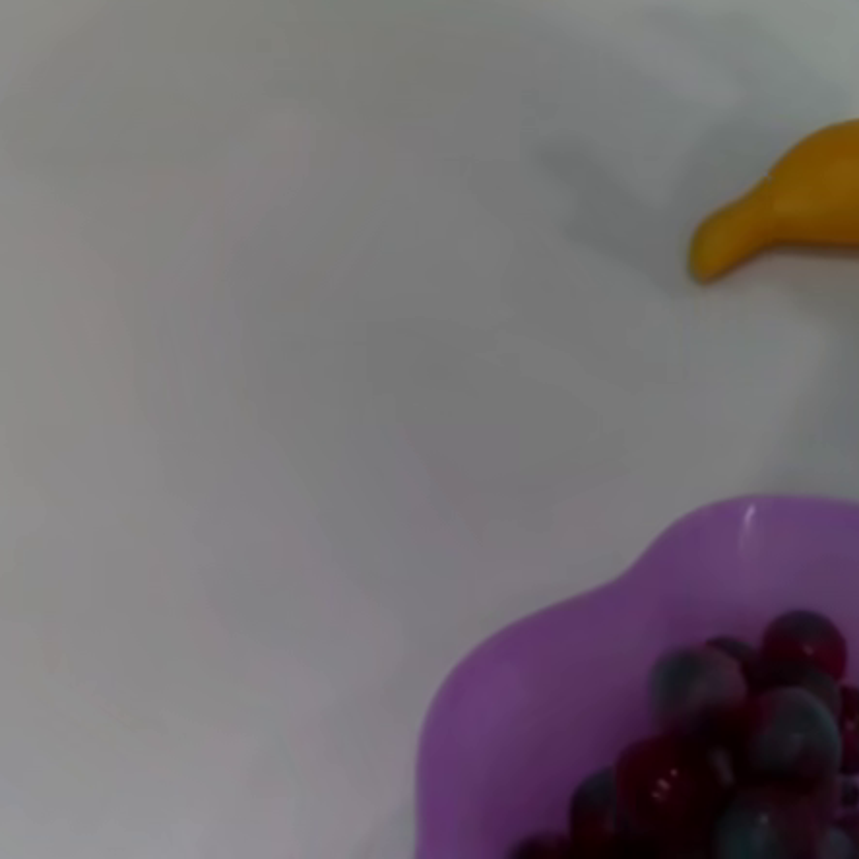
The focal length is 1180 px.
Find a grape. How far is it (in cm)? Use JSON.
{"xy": [801, 635], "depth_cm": 24.6}
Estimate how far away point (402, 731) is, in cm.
28.3
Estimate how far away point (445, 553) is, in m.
0.306
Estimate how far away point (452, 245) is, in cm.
35.4
